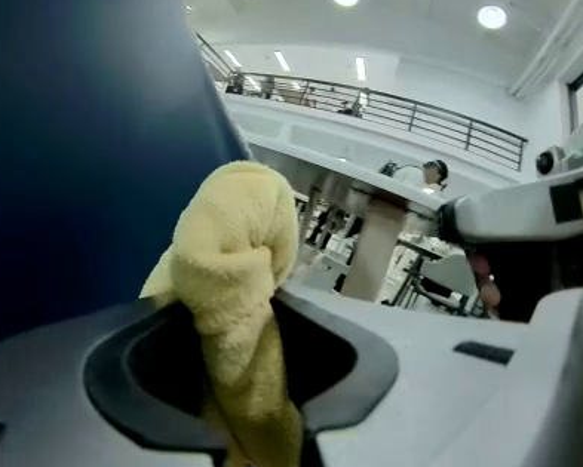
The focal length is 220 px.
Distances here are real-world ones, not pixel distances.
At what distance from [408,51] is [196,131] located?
6936 millimetres

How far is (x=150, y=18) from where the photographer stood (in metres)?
0.091

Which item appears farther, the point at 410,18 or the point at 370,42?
the point at 370,42

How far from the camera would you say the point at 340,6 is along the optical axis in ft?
13.098

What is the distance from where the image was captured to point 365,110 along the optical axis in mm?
4902

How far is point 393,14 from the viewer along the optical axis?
3.786 m

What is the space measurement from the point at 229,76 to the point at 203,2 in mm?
2851

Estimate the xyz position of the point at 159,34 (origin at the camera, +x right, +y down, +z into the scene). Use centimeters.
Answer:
(-9.2, -14.4, 10.3)

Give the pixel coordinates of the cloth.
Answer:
(230,263)

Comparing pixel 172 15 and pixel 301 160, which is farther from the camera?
pixel 301 160

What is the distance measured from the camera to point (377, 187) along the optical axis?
248 mm

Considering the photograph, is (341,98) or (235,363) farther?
(341,98)

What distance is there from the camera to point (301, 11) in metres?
4.345

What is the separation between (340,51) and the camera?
5375 millimetres

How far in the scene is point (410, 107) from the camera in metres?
4.555

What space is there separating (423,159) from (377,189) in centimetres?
522.6

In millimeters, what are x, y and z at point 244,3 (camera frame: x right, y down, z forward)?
(-1049, -6815, 4385)

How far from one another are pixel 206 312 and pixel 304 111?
18.790ft
